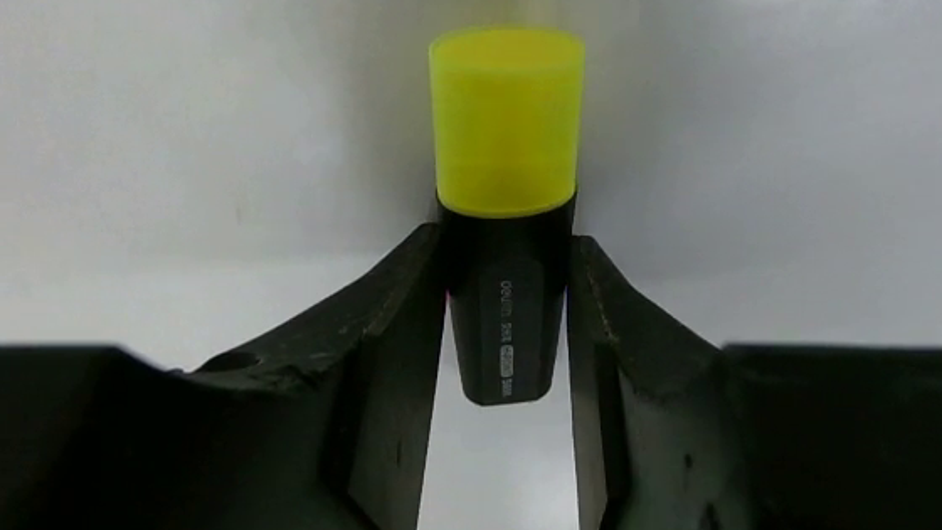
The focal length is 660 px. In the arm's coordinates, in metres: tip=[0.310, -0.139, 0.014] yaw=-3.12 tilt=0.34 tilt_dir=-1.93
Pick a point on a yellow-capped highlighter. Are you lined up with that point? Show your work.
Yellow-capped highlighter: pixel (505, 123)
Going straight down, the gripper lands at: (504, 244)
Error right in the image ≈ 0.000 m
Error up in the image ≈ 0.039 m
Image right, in the arm's axes = (cos(yaw), sin(yaw)) = (cos(-3.12), sin(-3.12)) = (-1.000, -0.022)
Image up, in the arm's axes = (-sin(yaw), cos(yaw)) = (0.022, -1.000)
Move = error right × image right + error up × image up = 0.000 × (-1.000, -0.022) + 0.039 × (0.022, -1.000) = (0.001, -0.039) m
Target = tip + move = (0.310, -0.139) + (0.001, -0.039) = (0.311, -0.178) m
Distance to move = √(0.001² + (-0.039)²) = 0.039 m
Lined up (within 0.02 m)? 0.039 ≥ 0.02, so no
